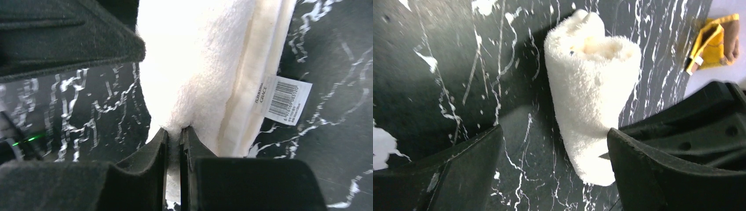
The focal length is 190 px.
Not the pixel distance, the real one: how far is the spot at 337,128 from the white towel at 198,65 (cm)?
=> 10.1 cm
Not the pixel distance, the real one: how far is the spot at 10,53 from the spot at 221,107 (cm)?
=> 12.0 cm
Not the pixel distance, the real one: how far is the spot at 18,154 from the spot at 91,138 (cm)?
=> 24.2 cm
Not the pixel distance, the real one: how far is the spot at 35,20 from the spot at 174,184 (cm)?
=> 12.6 cm
Which is farther from the spot the photo was taken from, the spot at 337,128 or the spot at 18,154?
=> the spot at 18,154
Depth reading at the spot at 174,184 (cm)?
=> 14.0 cm
Is the spot at 35,20 set back farther from the camera than the white towel at 198,65? True or false?
=> false
